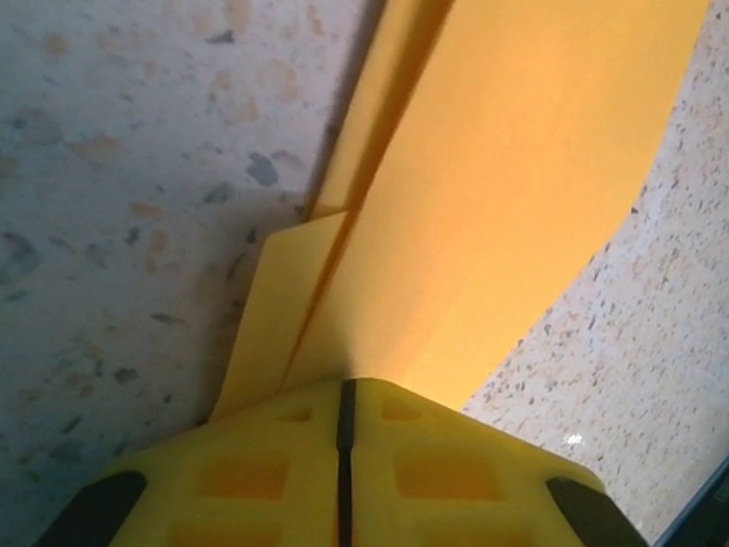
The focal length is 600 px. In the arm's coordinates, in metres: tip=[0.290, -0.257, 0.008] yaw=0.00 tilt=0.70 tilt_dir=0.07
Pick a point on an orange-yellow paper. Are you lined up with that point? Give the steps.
Orange-yellow paper: at (517, 155)
Where the gripper would land if lowered straight down: (338, 404)
Error right in the picture ≈ 0.036 m
Error up in the picture ≈ 0.034 m
Picture right, in the arm's axes = (cos(yaw), sin(yaw)) = (cos(0.00), sin(0.00)) = (1.000, 0.000)
Picture up, in the arm's axes = (-sin(yaw), cos(yaw)) = (0.000, 1.000)
Move = error right × picture right + error up × picture up = 0.036 × (1.000, 0.000) + 0.034 × (0.000, 1.000) = (0.036, 0.034) m
Goal = tip + move = (0.290, -0.257) + (0.036, 0.034) = (0.326, -0.223) m
Distance to move = √(0.036² + 0.034²) = 0.050 m
Lined up (within 0.02 m)? 0.050 ≥ 0.02, so no
